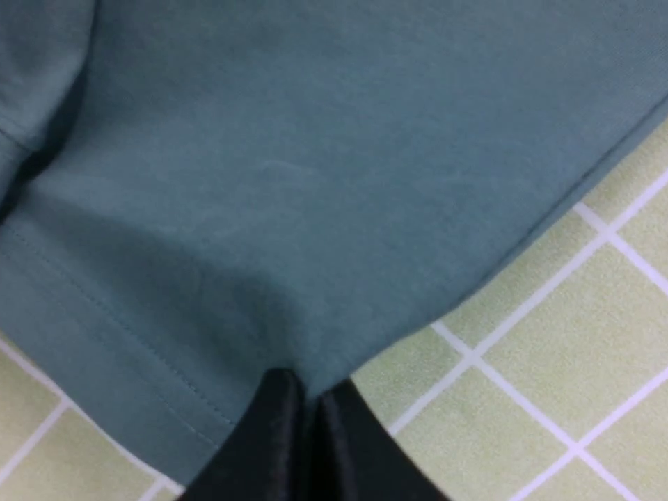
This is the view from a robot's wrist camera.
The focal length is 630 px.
The point at (428,162) lies at roughly 16.3 centimetres from the camera.
The z-distance from the camera to the point at (566,289) is 17.2 centimetres.
Between the point at (298,105) and the point at (322,163), the distance is 1.6 centimetres.
